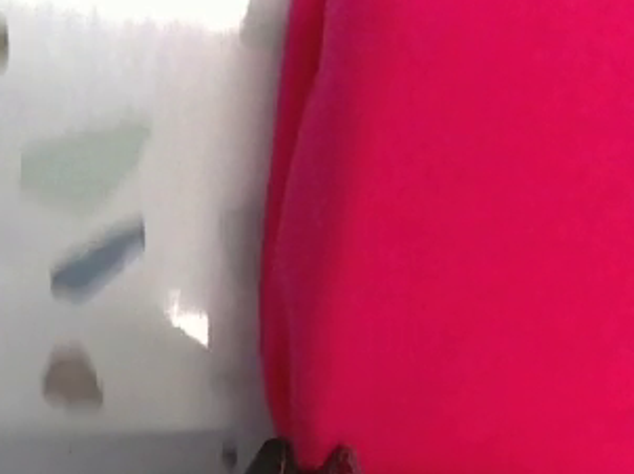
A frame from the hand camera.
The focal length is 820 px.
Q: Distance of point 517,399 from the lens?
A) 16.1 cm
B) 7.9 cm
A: A
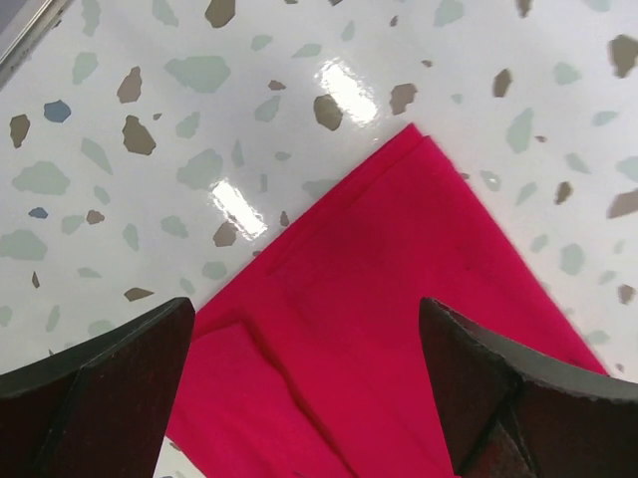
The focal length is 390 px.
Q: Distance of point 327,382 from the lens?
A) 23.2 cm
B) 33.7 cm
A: A
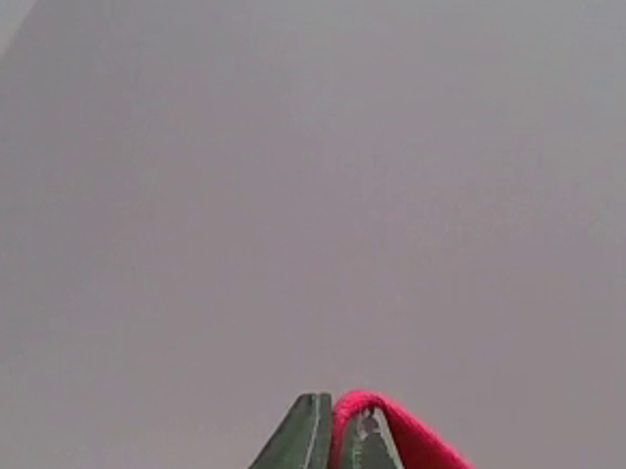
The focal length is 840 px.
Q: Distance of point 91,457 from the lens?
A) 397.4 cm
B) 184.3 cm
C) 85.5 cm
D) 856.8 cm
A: C
